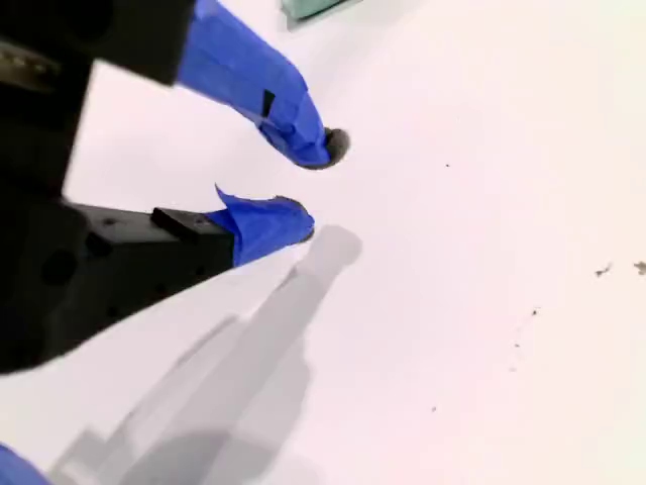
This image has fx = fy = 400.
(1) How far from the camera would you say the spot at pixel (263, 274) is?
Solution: roughly 14.9cm
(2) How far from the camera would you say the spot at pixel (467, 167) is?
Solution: roughly 14.1cm
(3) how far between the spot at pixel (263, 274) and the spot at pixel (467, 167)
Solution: roughly 8.3cm
